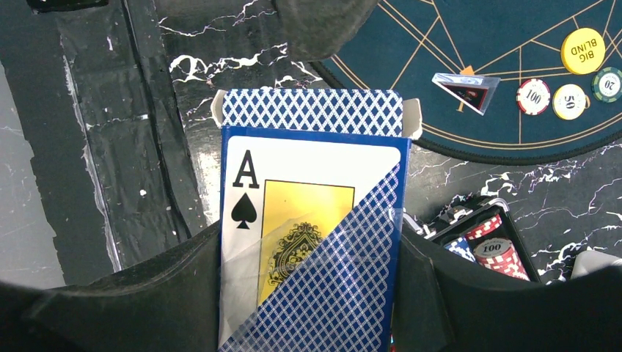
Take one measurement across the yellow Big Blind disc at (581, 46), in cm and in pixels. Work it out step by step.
True size ≈ 5.0 cm
Opposite edges: (576, 30), (590, 72)
Apparent size = √((590 - 576)² + (72 - 30)²) = 44 px
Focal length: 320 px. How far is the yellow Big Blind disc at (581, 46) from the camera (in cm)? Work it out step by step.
Depth = focal length × true size / apparent size = 320 × 5.0 / 44 = 36.4 cm
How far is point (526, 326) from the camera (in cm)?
4.9
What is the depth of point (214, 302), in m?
0.11
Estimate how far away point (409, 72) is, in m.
0.34
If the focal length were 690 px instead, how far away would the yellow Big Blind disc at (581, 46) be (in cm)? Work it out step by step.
Depth = focal length × true size / apparent size = 690 × 5.0 / 44 = 78.4 cm
